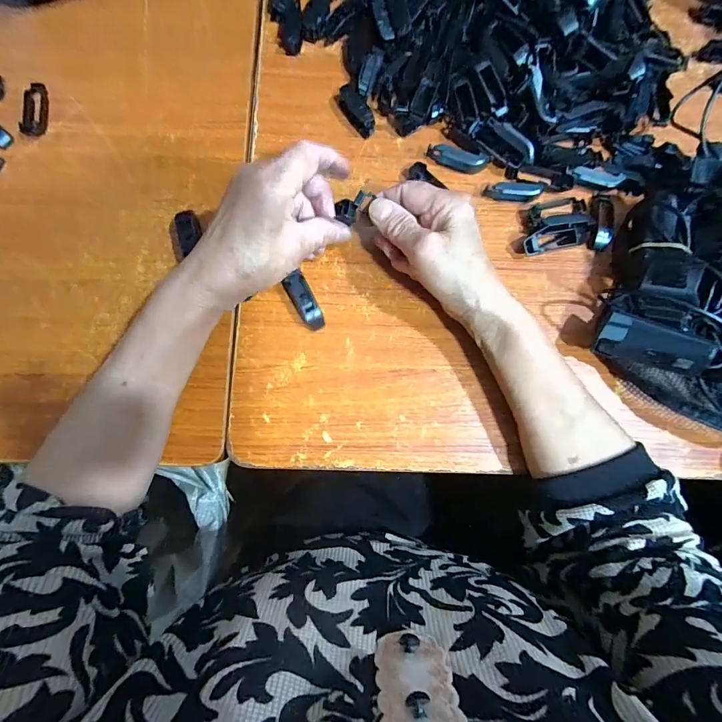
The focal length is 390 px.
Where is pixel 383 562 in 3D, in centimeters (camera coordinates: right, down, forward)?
(1.7, 15.3, 29.2)

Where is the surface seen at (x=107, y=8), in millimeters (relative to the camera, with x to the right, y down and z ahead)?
(-259, -360, 393)

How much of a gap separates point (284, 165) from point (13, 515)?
0.920 ft

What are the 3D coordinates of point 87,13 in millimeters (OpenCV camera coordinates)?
(-279, -355, 393)

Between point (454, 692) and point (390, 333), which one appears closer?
point (454, 692)

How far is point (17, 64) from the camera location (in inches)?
14.84

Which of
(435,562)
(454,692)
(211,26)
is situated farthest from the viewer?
(211,26)

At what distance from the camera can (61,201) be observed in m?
0.355

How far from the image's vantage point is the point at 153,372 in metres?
0.266

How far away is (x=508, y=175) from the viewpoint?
0.363m

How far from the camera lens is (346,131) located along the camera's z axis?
36.9cm

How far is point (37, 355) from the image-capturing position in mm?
334

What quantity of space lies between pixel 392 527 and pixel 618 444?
22.8cm

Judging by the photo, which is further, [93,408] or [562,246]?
[562,246]

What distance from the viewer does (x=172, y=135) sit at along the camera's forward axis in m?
0.367

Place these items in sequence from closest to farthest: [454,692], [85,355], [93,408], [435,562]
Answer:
[454,692] < [93,408] < [435,562] < [85,355]

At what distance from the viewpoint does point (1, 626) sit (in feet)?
0.625

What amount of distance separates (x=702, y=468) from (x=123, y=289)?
52.1 cm

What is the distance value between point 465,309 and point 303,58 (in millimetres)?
309

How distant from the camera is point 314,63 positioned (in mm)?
381

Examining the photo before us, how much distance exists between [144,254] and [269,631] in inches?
12.32

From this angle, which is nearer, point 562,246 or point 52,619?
point 52,619

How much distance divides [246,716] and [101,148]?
17.67 inches
